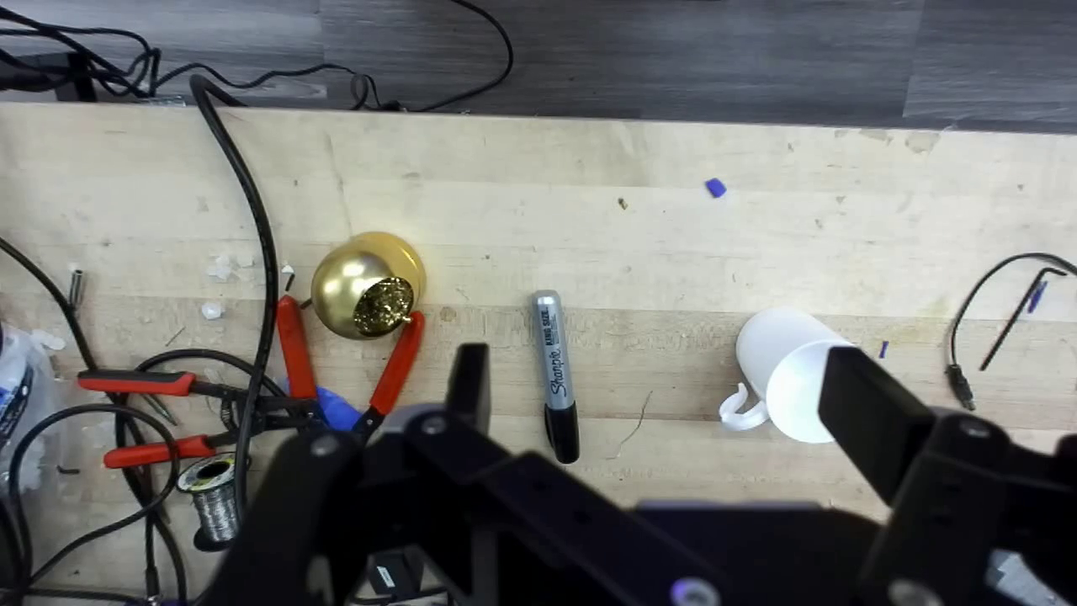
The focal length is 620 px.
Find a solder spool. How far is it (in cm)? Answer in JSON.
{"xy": [214, 497], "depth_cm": 45.5}
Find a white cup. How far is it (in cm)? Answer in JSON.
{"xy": [778, 345], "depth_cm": 40.3}
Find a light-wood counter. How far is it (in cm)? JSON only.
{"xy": [589, 227], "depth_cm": 44.4}
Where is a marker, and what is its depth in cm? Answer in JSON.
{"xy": [555, 363], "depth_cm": 45.6}
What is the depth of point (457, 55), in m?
1.200
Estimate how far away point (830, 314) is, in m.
0.465
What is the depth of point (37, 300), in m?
0.458
